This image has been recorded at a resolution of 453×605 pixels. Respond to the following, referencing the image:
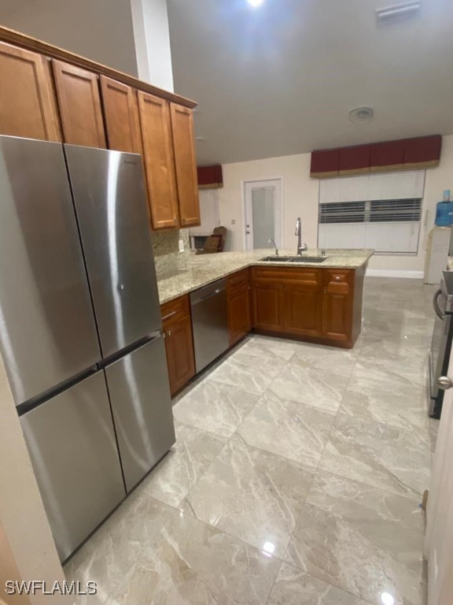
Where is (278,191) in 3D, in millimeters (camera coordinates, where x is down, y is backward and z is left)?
(-2269, -6461, -1058)

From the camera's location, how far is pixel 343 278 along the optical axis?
293 cm

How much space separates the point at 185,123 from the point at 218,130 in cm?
286

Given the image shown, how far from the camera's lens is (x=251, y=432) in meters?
2.06

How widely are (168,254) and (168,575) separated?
2363 mm

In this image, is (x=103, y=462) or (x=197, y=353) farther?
(x=197, y=353)

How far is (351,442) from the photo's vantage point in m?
1.93

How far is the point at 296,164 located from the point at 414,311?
143 inches

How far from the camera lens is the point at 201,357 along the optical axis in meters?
2.71

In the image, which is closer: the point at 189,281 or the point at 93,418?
the point at 93,418

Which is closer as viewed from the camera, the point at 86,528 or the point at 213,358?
the point at 86,528

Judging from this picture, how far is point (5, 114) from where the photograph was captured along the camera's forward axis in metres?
1.52

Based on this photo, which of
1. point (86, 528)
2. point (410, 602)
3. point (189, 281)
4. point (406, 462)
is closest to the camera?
point (410, 602)

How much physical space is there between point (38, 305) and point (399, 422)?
2.20 metres

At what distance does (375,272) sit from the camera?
19.8 ft

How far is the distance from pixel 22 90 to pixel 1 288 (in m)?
1.22

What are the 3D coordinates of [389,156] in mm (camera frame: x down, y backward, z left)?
(-2432, -5246, -2721)

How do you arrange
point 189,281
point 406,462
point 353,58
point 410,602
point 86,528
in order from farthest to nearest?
point 353,58
point 189,281
point 406,462
point 86,528
point 410,602

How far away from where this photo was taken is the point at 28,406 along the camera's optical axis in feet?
3.66

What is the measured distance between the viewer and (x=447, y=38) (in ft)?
9.75

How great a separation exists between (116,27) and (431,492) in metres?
3.87

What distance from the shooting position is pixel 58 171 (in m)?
1.13

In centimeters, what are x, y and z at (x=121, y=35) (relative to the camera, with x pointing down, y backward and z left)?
(-239, -281, 94)
